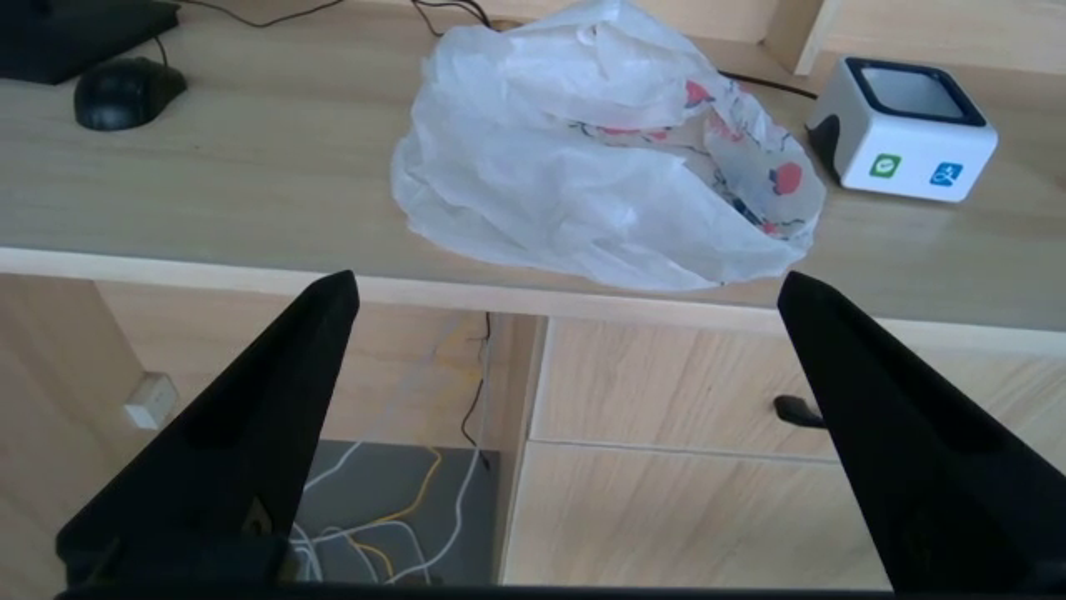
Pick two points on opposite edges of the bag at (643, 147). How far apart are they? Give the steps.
Physical size ≈ 27.5 cm
Opposite edges: (413, 103), (822, 182)
Size in pixels = √((822 - 413)² + (182 - 103)²) = 417 px
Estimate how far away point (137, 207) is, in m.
0.339
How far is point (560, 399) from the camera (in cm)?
38.8
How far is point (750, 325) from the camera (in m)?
0.326
